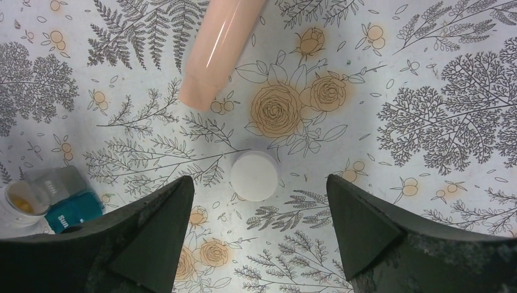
Input: With a tolerance of 0.03m, is the gripper pointed at the peach cylinder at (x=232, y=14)?
Output: no
Input: With a tolerance of 0.035m, is the gripper pointed at the white cap at (x=253, y=177)?
Output: no
Input: How far does the hand need to go straight ahead to be even with the peach cylinder? Round it.
Output: The peach cylinder is 0.09m ahead.
Input: Find the depth of the white cap at (x=253, y=177). Round it.
Output: It's 0.21m away.
